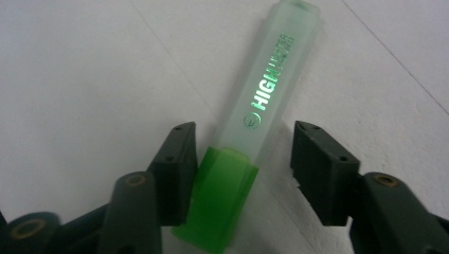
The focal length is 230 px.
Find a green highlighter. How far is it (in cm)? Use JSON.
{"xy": [227, 174], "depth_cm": 9.6}
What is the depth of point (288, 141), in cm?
11.2
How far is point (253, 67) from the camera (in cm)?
10.8
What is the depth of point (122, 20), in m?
0.12
